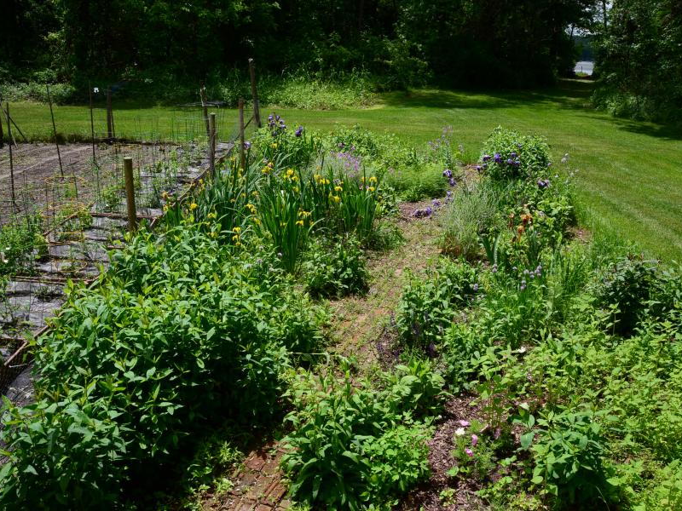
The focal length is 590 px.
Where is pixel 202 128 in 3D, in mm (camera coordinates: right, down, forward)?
(-2577, -2371, 11042)

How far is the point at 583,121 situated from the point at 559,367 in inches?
499

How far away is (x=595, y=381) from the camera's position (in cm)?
354

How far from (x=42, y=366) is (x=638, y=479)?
9.83 feet

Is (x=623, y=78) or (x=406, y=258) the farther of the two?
(x=623, y=78)

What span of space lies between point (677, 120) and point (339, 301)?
41.0ft

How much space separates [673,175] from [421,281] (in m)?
6.92

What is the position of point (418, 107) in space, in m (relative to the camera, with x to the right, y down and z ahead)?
(2.10, -4.02, 16.08)

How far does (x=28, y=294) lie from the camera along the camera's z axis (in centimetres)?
480

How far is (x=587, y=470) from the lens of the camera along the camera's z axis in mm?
2670

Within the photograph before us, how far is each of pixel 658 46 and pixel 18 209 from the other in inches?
605

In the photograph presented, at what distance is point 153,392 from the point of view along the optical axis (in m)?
2.96

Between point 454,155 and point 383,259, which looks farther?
point 454,155

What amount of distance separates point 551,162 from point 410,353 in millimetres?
4730

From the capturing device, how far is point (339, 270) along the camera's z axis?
5.13 m

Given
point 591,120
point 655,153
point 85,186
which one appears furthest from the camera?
point 591,120

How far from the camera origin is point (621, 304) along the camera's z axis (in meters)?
4.13

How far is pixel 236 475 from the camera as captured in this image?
3.18m

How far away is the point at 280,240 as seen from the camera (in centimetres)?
513

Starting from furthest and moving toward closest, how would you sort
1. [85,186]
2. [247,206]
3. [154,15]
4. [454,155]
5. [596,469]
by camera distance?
[154,15]
[454,155]
[85,186]
[247,206]
[596,469]

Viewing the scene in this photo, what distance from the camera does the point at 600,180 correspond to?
349 inches

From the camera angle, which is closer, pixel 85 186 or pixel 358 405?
pixel 358 405

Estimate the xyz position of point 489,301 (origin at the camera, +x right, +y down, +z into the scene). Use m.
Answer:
(1.08, 0.33, 4.28)
